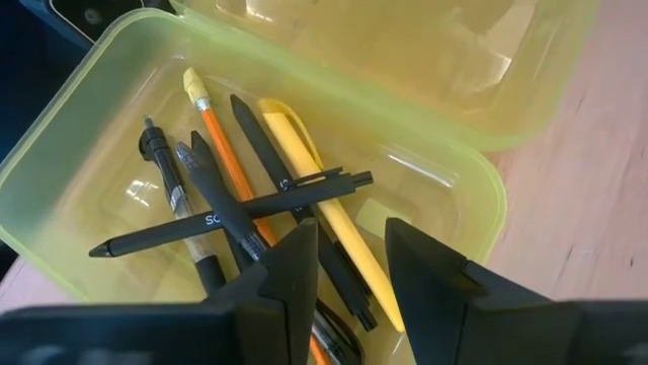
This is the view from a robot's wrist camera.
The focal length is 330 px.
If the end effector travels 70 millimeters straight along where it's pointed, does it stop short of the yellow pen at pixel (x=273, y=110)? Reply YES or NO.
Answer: YES.
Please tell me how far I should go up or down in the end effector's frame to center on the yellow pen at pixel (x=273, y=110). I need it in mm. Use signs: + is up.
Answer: 30
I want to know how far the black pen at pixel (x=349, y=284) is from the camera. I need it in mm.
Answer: 151
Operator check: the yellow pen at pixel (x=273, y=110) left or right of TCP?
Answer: left
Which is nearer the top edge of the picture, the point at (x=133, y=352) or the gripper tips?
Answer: The gripper tips.
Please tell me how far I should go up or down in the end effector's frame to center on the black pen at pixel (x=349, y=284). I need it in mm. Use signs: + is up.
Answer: -41
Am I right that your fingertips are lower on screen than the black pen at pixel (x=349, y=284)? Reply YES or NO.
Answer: NO.
